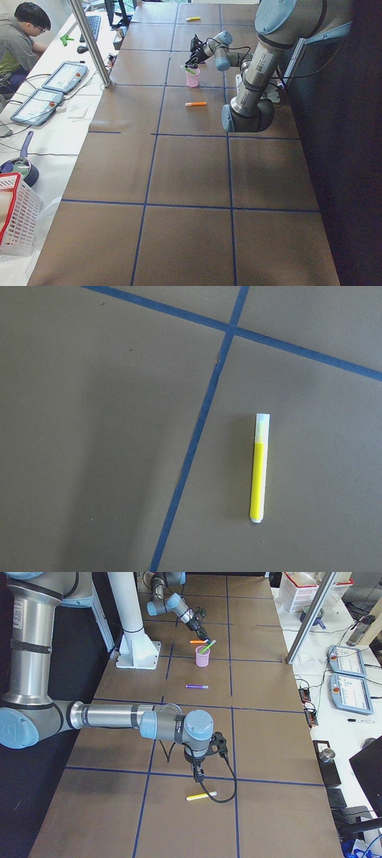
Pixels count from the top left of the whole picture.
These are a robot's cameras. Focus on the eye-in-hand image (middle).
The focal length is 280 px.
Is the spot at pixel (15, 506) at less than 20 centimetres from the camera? No
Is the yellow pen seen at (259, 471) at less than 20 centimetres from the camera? No
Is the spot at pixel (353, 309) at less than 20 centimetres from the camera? No
